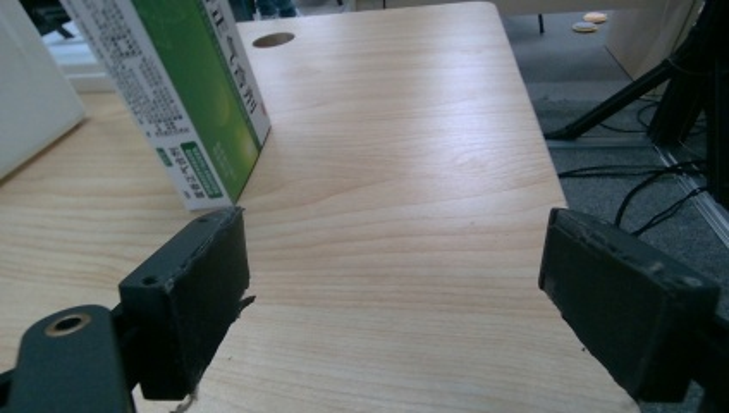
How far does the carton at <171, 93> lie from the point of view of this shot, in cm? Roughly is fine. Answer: ~16 cm.
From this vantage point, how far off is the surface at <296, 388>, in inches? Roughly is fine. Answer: ~5 in.
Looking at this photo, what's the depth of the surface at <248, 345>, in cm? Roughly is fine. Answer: ~15 cm.
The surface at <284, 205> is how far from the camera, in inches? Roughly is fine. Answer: ~8 in.
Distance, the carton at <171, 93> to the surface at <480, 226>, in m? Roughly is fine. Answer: ~0.15 m.
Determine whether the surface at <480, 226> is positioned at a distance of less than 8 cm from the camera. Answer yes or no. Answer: No.
